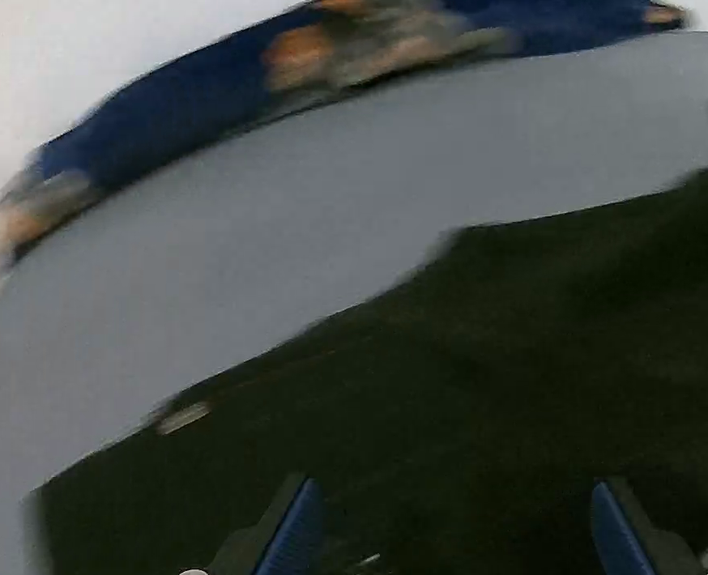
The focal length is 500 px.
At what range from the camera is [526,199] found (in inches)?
14.06

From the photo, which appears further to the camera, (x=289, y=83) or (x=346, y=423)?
(x=289, y=83)

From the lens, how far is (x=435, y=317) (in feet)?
0.92

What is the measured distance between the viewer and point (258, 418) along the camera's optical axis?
0.26 metres

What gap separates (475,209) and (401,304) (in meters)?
0.11

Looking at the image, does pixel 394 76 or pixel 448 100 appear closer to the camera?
pixel 448 100

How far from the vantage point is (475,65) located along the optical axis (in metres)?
0.58

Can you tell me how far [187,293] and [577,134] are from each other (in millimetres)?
362

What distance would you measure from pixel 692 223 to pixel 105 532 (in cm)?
41.9

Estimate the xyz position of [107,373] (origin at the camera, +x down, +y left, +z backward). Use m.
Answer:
(0.057, 0.185, -0.334)

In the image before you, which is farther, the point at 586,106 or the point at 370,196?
the point at 586,106

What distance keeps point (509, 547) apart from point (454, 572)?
26 millimetres

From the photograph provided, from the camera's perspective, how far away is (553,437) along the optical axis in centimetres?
21.2

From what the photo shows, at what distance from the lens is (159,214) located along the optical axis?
0.48 metres

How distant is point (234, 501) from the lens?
224 mm

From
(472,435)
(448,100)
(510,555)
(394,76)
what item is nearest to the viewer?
(510,555)

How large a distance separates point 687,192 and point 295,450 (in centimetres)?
33.2

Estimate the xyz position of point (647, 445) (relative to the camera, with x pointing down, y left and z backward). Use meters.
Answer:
(0.072, -0.136, -0.196)

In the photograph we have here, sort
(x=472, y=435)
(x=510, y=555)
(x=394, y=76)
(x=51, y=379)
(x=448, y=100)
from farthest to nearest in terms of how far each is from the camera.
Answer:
(x=394, y=76), (x=448, y=100), (x=51, y=379), (x=472, y=435), (x=510, y=555)

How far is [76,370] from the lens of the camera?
0.35m

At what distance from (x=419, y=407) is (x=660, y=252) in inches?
7.46

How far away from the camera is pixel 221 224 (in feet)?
1.41

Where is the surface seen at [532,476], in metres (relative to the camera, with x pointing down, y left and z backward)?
(0.084, -0.078, -0.201)
